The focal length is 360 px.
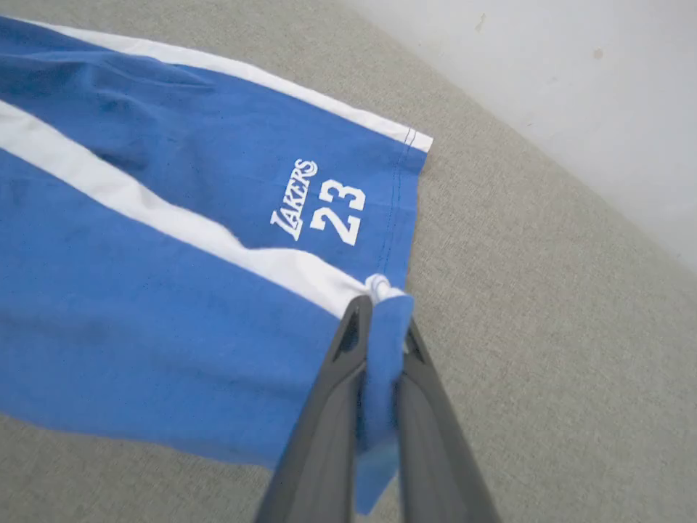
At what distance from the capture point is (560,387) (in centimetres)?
22.7

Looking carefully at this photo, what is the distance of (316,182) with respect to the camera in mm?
235

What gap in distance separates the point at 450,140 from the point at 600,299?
0.17 m

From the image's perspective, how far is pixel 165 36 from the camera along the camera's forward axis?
0.845ft

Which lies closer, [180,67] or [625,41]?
[180,67]

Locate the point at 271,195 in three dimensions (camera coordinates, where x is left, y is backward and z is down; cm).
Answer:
(4.7, -22.5, -4.0)

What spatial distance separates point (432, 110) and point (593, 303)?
204 mm

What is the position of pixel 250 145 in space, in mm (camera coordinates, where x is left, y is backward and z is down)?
(63, -234, -74)

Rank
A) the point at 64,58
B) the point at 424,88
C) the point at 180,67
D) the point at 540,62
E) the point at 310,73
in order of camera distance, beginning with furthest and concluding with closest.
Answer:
1. the point at 540,62
2. the point at 424,88
3. the point at 310,73
4. the point at 180,67
5. the point at 64,58

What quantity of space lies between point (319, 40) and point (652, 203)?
43.5 centimetres

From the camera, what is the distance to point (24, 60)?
204 millimetres

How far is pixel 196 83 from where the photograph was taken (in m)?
0.24

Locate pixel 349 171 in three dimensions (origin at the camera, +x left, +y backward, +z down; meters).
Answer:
(-0.001, -0.245, -0.062)

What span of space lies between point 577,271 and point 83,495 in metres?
0.34

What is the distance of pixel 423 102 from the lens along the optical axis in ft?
1.00

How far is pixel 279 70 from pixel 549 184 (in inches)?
9.66

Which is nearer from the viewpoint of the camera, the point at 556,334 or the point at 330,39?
the point at 556,334

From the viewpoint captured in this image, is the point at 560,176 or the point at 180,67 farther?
the point at 560,176

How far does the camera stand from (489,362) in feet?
0.72

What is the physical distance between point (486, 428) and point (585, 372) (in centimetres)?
9.2

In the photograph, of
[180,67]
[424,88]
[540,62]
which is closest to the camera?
[180,67]

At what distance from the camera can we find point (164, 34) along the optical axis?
25.9 cm

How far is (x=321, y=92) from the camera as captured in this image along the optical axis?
0.27 metres
